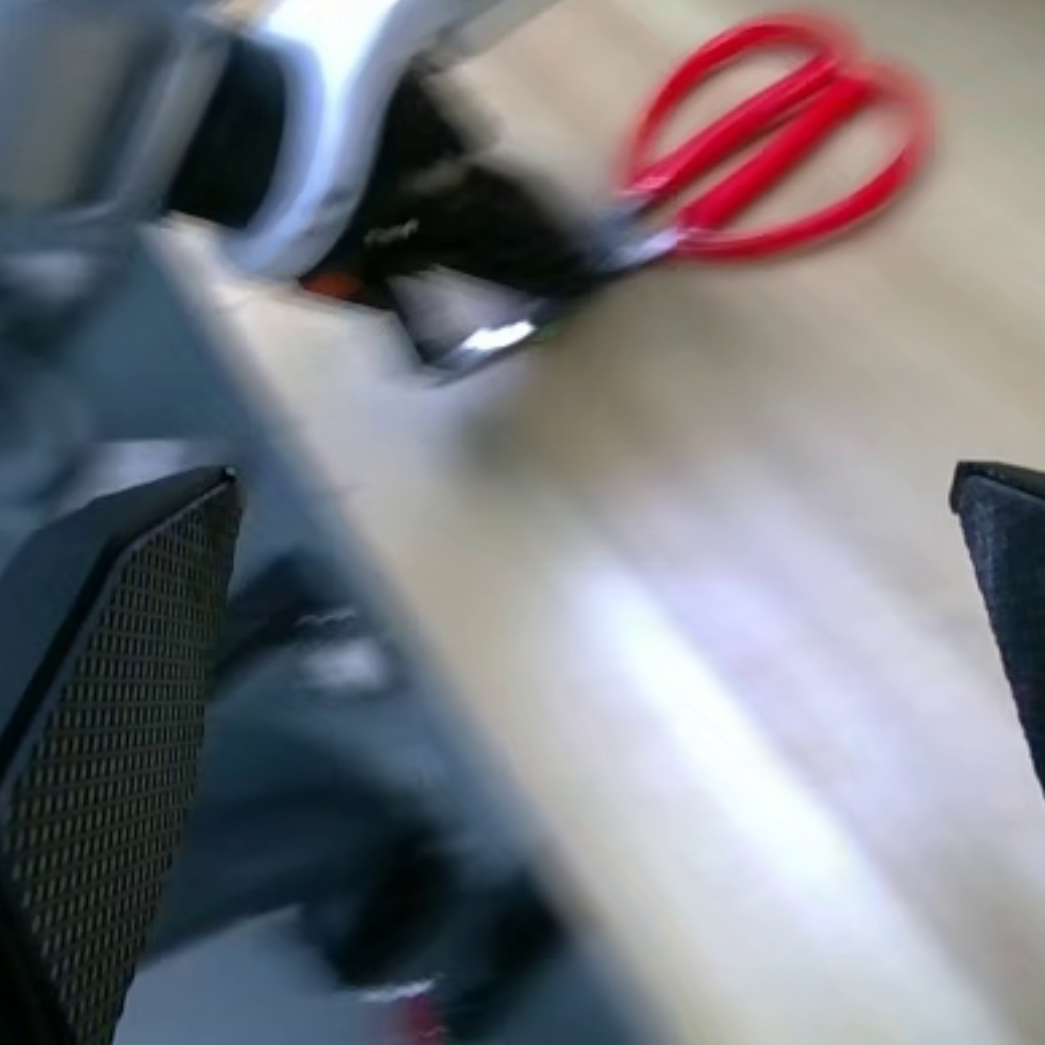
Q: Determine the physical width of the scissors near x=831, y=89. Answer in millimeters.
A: Probably around 95 mm.
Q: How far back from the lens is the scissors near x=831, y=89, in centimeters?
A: Somewhere near 33.7 cm.
